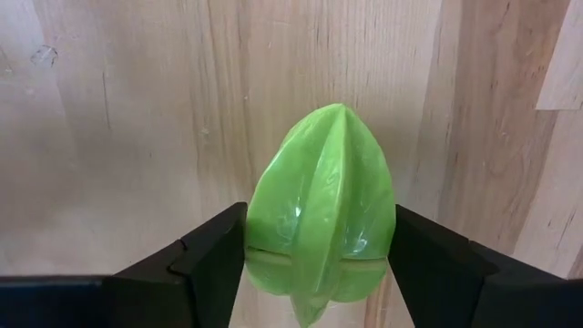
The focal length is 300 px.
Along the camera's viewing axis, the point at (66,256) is 13.5 centimetres out.
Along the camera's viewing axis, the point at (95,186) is 12.3 centimetres out.
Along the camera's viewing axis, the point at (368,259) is 9.0 centimetres out.
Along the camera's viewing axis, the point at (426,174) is 12.7 centimetres out.
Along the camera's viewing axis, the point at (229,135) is 11.7 centimetres out.
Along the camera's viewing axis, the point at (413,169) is 12.5 centimetres out.
